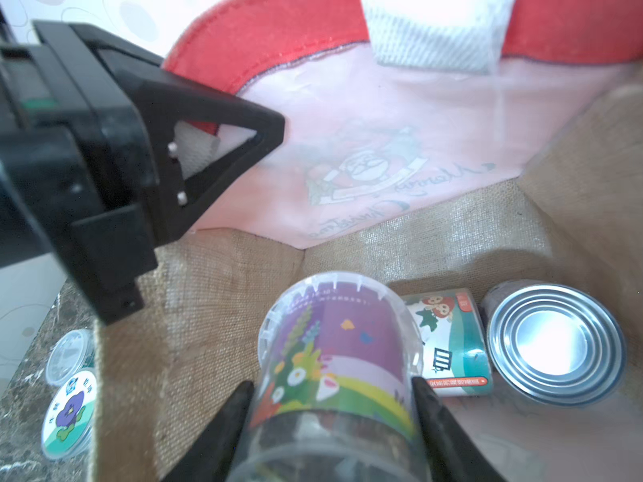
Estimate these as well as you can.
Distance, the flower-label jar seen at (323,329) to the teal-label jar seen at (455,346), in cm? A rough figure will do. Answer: 16 cm
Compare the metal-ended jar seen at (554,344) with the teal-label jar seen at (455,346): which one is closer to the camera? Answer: the metal-ended jar
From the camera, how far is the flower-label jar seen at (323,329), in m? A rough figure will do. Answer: 0.09 m
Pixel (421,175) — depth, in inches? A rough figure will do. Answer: 8 in
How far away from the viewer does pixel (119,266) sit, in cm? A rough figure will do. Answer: 8 cm
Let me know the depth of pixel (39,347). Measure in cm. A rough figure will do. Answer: 53 cm
